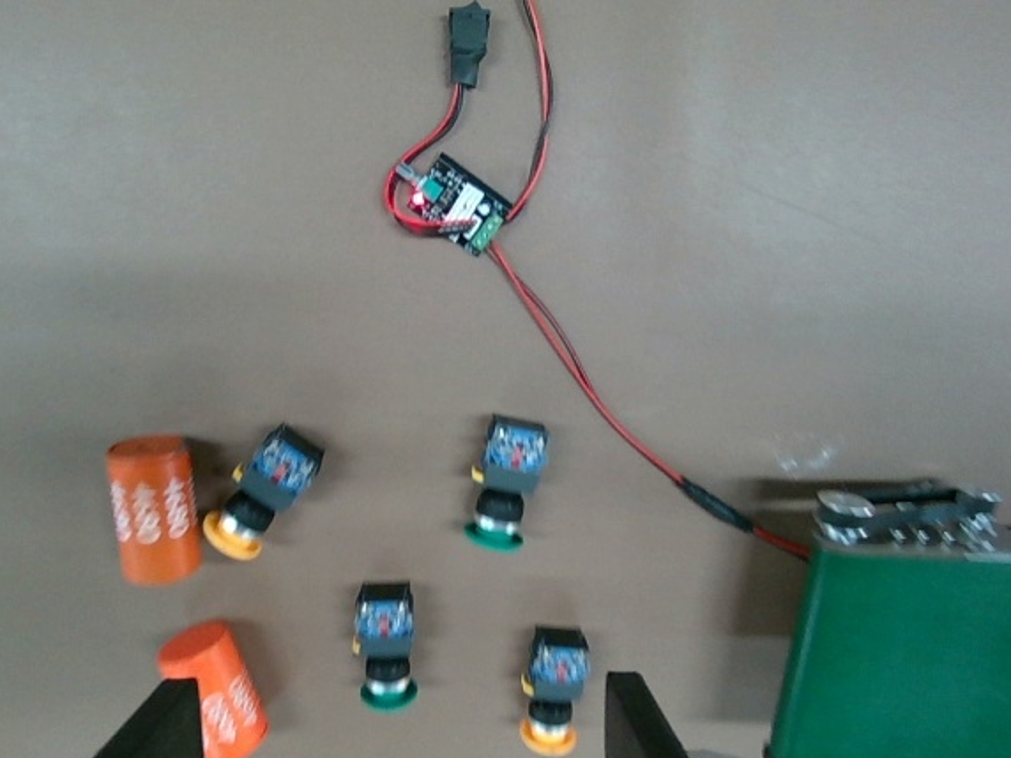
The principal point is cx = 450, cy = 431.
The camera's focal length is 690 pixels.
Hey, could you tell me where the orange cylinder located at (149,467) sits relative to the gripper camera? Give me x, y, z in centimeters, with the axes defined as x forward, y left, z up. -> (38.8, 17.1, -2.0)
